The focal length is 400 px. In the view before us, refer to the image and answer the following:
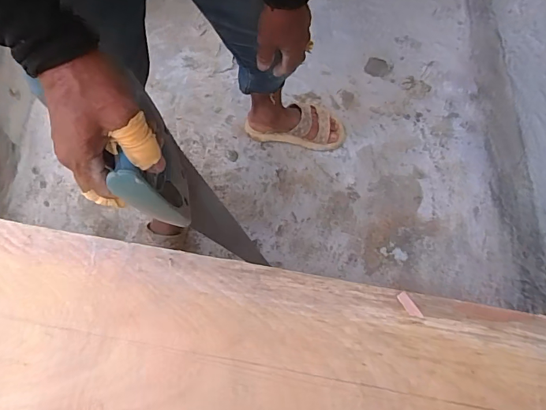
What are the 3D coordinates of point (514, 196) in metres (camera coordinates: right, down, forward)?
(0.619, -0.023, 1.042)

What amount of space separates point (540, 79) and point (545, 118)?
110 mm

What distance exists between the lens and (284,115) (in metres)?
1.070

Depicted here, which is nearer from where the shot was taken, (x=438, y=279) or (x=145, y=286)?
(x=145, y=286)

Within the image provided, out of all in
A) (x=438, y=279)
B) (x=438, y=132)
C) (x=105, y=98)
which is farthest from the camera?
(x=438, y=132)

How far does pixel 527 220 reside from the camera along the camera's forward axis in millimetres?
987

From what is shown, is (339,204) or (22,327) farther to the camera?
(339,204)

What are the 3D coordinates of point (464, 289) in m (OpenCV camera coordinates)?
(0.476, 0.210, 1.003)

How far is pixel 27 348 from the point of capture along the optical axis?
22.77 inches

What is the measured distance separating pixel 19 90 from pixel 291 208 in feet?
2.633

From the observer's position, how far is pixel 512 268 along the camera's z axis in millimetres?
1000

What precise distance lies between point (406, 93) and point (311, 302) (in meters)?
0.885

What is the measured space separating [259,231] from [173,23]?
73.2 centimetres

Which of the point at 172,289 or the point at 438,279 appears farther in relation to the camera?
the point at 438,279

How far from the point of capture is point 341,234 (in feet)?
3.463

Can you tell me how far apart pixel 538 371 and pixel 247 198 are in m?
0.724

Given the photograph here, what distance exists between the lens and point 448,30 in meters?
1.398

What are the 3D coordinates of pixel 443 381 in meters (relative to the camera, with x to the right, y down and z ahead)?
(0.248, 0.258, 0.585)

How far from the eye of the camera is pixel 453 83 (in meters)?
1.261

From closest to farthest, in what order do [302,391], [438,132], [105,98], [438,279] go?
1. [105,98]
2. [302,391]
3. [438,279]
4. [438,132]

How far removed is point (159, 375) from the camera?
1.878ft

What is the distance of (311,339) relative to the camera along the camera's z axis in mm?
598

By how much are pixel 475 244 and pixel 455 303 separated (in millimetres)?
524
